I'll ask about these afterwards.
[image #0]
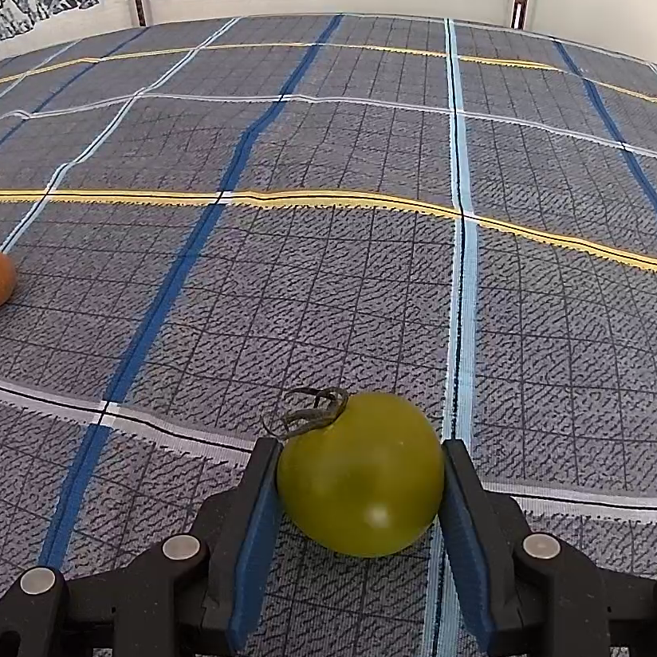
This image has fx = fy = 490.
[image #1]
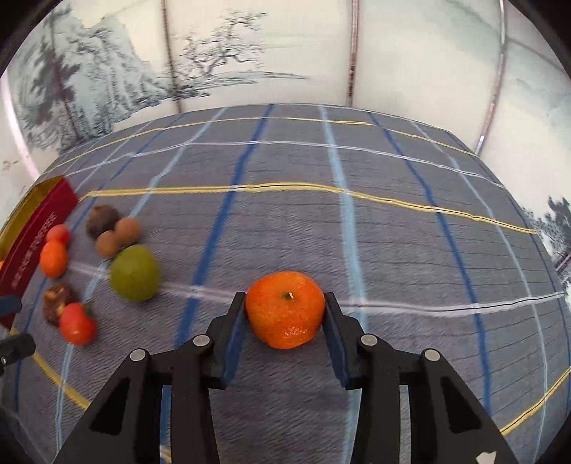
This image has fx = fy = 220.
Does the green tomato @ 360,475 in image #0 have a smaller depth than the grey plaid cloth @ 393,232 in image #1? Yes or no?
Yes
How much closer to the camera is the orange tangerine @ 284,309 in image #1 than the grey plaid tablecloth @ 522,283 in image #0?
7.8 centimeters
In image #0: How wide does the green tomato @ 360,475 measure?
3.6 centimeters
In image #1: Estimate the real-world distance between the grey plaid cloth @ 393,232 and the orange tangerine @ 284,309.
12.1 centimeters
